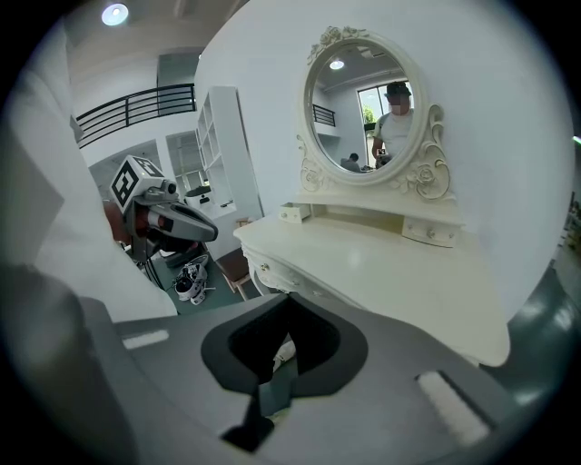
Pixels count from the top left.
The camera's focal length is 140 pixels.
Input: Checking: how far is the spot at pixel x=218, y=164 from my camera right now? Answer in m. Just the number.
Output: 1.447
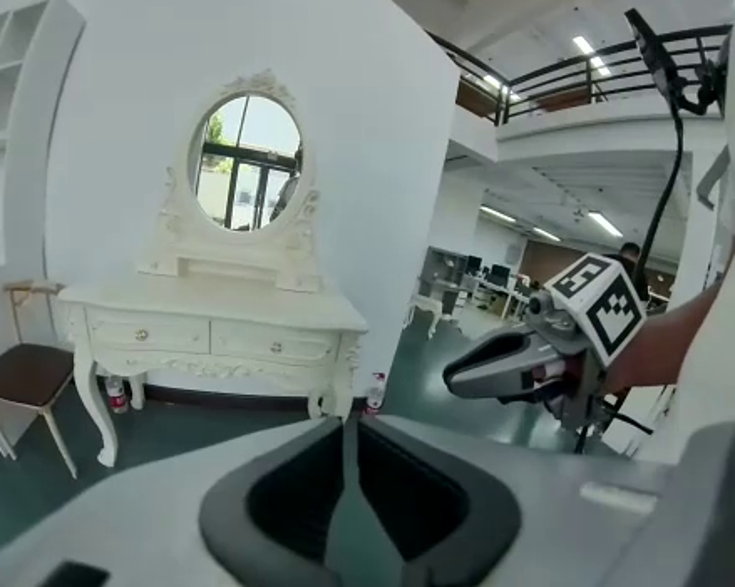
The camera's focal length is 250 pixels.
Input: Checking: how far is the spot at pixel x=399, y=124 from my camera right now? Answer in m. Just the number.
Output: 1.079
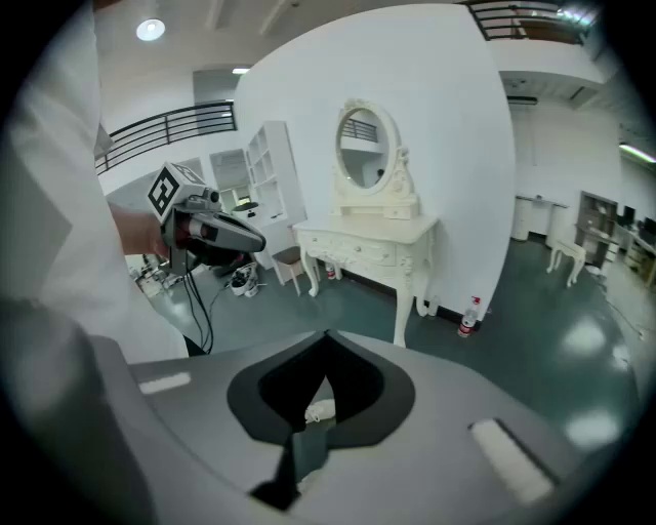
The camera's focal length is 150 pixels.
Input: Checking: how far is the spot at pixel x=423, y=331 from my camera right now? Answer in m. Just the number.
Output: 0.974
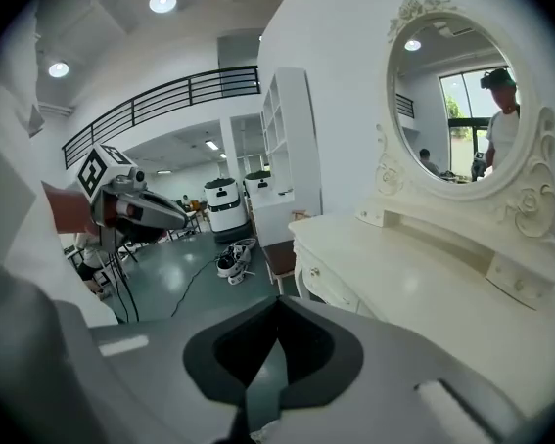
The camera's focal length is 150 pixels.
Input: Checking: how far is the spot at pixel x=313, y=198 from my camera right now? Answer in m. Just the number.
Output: 1.349
